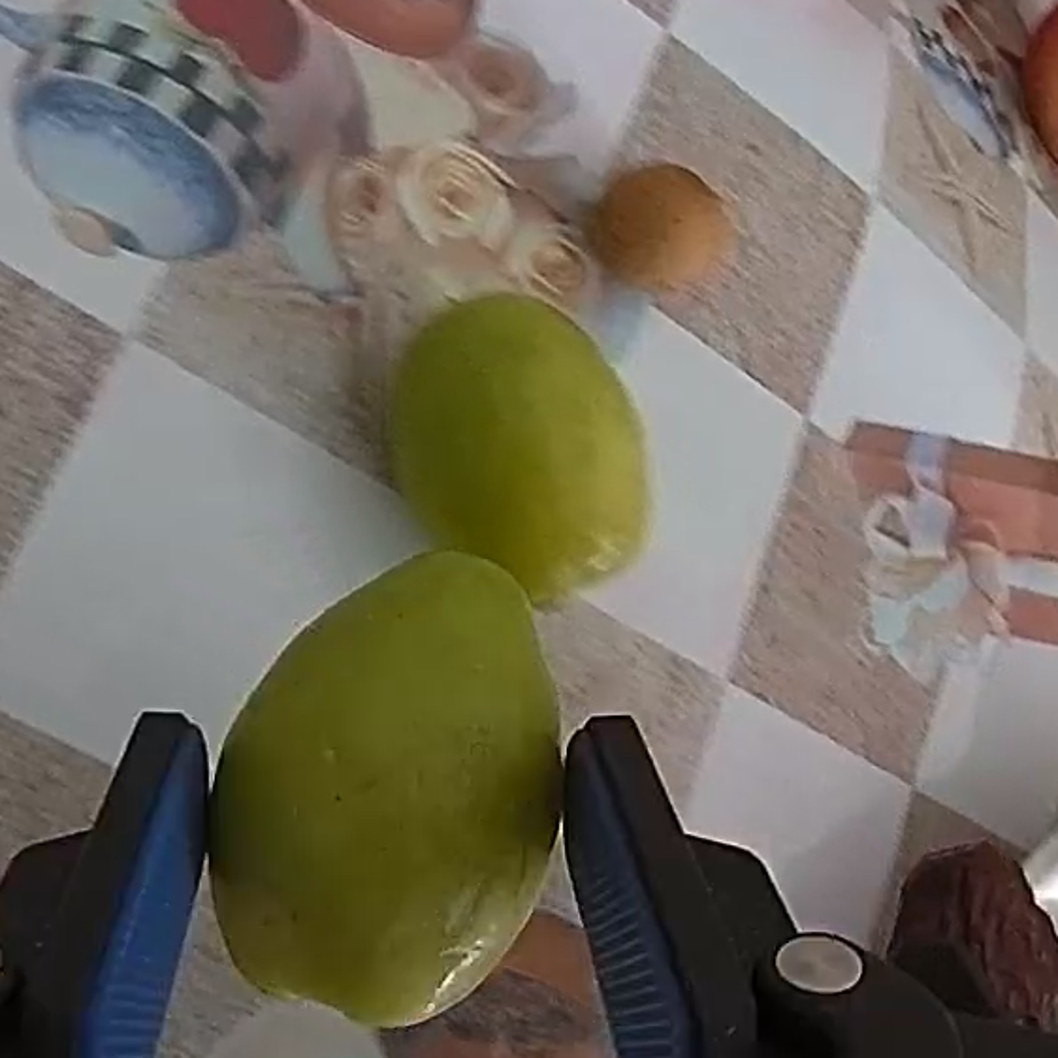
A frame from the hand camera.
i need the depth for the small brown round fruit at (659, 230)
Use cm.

The small brown round fruit at (659, 230) sits about 20.3 centimeters away.

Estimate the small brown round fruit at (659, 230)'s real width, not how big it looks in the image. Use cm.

Just about 2.5 centimeters.

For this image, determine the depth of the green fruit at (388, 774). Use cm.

It's roughly 11.2 centimeters from the lens.

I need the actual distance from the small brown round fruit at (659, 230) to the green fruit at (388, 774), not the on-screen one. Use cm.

Somewhere around 12.6 centimeters.

